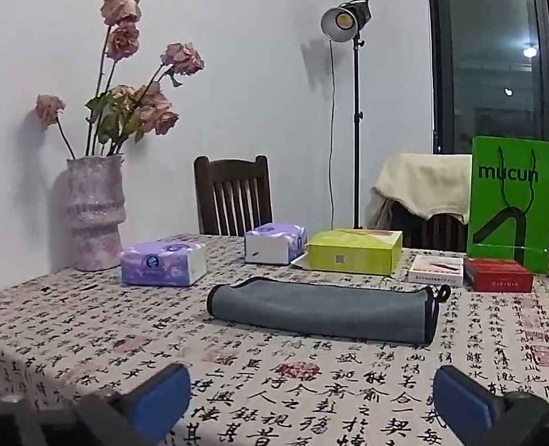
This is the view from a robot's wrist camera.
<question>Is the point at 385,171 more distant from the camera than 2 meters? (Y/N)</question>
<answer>N</answer>
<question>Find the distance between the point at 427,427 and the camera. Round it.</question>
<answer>30 centimeters</answer>
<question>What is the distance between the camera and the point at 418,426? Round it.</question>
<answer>31 centimeters</answer>
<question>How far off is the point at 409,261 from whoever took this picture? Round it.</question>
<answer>88 centimeters</answer>
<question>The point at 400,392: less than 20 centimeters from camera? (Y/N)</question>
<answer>N</answer>
